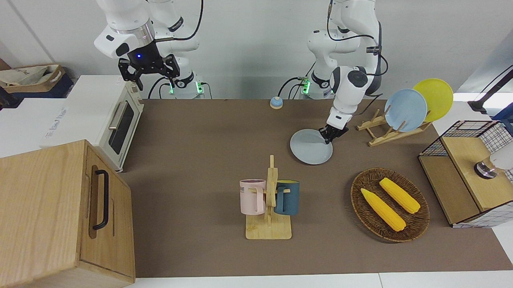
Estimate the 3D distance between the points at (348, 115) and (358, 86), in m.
0.125
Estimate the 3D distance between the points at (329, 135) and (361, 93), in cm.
25.5
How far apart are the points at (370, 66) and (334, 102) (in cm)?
18.3
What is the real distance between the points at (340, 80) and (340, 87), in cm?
3.1
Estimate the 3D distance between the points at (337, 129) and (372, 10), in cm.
42.0
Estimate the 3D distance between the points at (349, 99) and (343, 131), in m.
0.226
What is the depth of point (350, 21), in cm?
84.2
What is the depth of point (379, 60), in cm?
88.2
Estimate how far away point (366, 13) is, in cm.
81.8
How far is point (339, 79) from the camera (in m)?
0.872
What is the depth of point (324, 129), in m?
1.008
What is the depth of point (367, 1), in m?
0.805
